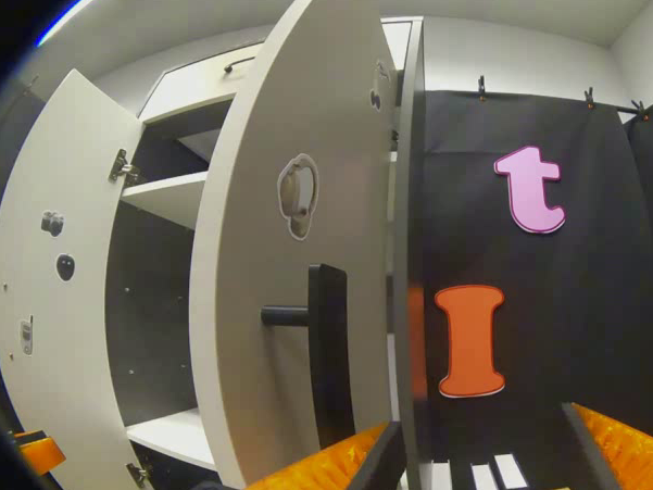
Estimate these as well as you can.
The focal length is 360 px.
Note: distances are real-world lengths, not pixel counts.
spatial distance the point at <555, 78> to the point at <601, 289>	52.4 inches.
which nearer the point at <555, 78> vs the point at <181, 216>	The point at <181, 216>.
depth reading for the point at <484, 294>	29.5 inches.
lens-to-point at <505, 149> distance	32.5 inches.
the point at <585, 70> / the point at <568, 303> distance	61.5 inches.
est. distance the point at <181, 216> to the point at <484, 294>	27.8 inches.
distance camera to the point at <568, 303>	26.4 inches.
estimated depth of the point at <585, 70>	49.4 inches.
